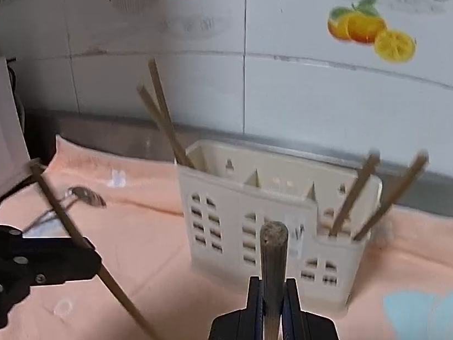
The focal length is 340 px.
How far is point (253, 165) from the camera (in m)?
0.356
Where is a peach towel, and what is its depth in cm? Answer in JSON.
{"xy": [438, 287], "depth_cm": 38.3}
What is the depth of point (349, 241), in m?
0.294
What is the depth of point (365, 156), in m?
0.408
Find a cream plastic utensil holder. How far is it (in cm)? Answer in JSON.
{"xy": [236, 189], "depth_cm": 29.9}
